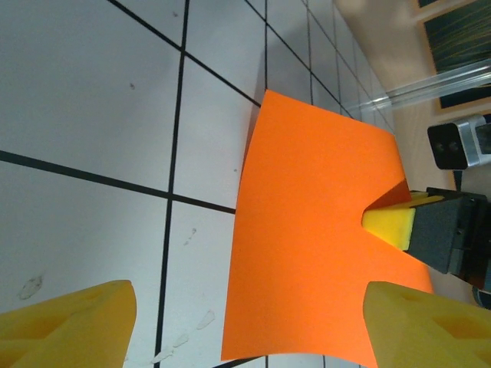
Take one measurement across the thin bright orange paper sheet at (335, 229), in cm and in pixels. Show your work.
True size: about 19.0 cm
Edges: (323, 353), (347, 118)
Size in pixels = sqrt((347 - 323)^2 + (353 - 118)^2) = 236 px
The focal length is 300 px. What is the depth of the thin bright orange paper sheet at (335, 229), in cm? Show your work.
Distance = focal length * true size / size in pixels = 300 * 19.0 / 236 = 24.2 cm
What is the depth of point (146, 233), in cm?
16.0
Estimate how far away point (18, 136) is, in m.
0.120
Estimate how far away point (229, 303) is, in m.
0.201
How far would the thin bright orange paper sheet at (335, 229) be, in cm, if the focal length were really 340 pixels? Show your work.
Distance = focal length * true size / size in pixels = 340 * 19.0 / 236 = 27.4 cm
